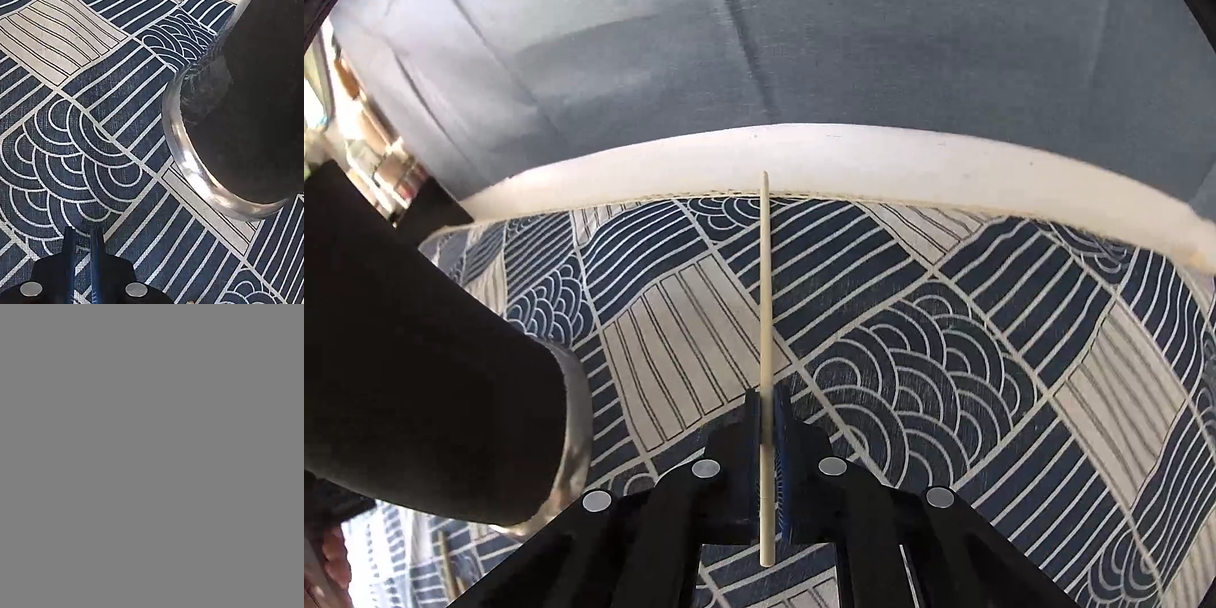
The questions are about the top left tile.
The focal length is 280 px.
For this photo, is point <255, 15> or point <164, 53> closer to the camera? point <255, 15>
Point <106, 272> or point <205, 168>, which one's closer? point <106, 272>
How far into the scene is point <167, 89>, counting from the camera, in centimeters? 17.7
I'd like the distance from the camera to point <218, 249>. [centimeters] 15.0
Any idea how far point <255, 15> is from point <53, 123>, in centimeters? 11.4
